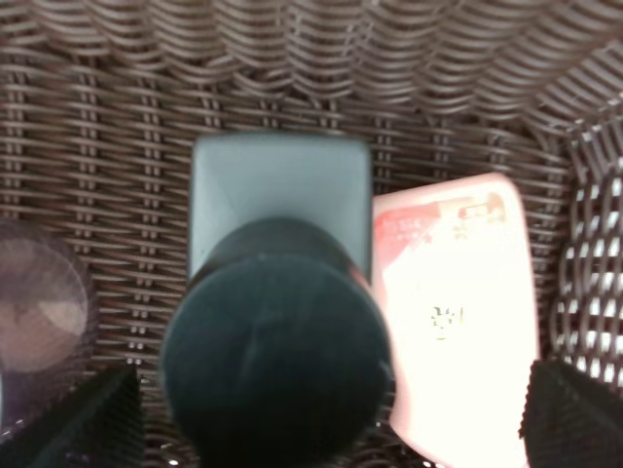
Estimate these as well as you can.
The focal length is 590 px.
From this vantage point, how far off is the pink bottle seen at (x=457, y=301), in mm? I'd estimate 180 millimeters.
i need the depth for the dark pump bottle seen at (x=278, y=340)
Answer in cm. The camera is 7.9 centimeters from the dark pump bottle seen at (x=278, y=340).
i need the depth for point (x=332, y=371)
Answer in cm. The camera is 8.1 centimeters from point (x=332, y=371).
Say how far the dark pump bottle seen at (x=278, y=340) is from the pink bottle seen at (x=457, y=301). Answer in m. About 0.112 meters apart.
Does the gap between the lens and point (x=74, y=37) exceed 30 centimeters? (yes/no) no
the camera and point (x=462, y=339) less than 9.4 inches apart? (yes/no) yes
